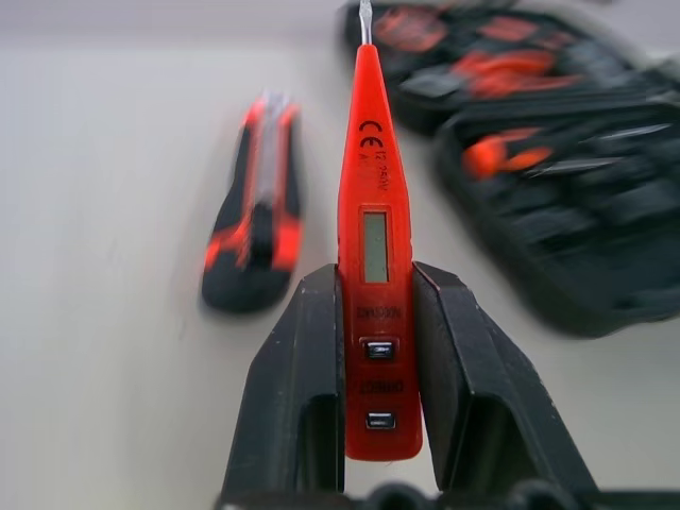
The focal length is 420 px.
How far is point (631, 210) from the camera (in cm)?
22.0
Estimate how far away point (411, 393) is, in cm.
8.4
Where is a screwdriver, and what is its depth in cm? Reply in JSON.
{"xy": [253, 249], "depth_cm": 16.2}
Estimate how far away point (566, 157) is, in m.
0.23
